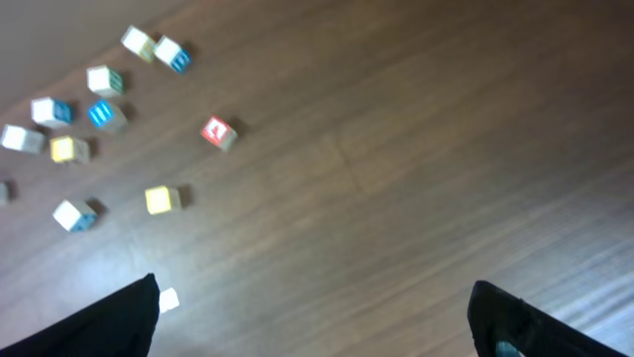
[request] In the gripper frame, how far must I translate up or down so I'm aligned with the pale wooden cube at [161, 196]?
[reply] Down by 126 mm.
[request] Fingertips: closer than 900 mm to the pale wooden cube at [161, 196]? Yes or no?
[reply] Yes.
